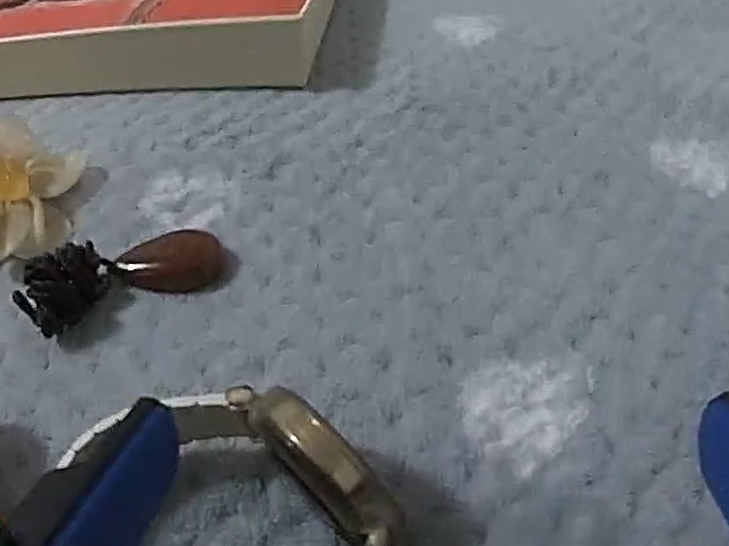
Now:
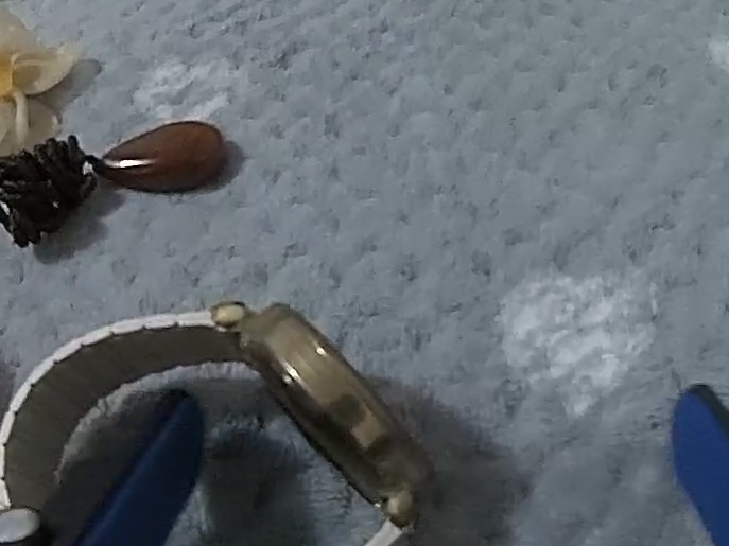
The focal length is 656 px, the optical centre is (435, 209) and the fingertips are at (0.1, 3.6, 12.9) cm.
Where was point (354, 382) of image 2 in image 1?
[341, 446]
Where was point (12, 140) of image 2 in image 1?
[31, 240]
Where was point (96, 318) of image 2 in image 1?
[117, 401]
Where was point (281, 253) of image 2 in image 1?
[275, 346]
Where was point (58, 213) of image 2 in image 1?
[79, 309]
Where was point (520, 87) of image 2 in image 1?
[479, 196]
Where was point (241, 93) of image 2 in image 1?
[234, 203]
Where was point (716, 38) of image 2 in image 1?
[657, 140]
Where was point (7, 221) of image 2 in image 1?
[35, 315]
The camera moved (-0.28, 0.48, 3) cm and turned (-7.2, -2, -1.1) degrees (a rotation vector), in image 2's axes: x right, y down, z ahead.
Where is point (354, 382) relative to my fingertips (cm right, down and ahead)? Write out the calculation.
Match in image 1: (341, 446)
Lens distortion: too large to triangulate
Estimated depth ≈ 9.6 cm
Right of the camera = (x − centre x) × depth / focal length = (354 − 435) × 9.6 / 656 = -1.2 cm
Down from the camera = (y − centre y) × depth / focal length = (382 − 209) × 9.6 / 656 = 2.5 cm
From the fingertips = (right, down, depth) − fingertips = (-1.2, 2.5, 9.6) − (0.1, 3.6, 12.9) = (-1.3, -1.1, -3.3) cm
Would the fingertips close on that exact spot? no
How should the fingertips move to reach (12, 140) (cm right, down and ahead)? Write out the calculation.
Match in image 1: (31, 240)
Lens distortion: too large to triangulate
Estimated depth ≈ 17.6 cm
Right of the camera ≈ -13.5 cm
Down from the camera ≈ -2.2 cm
From the fingertips = (right, down, depth) − fingertips = (-13.5, -2.2, 17.6) − (0.1, 3.6, 12.9) = (-13.6, -5.8, 4.7) cm
Would the fingertips close on that exact spot? no
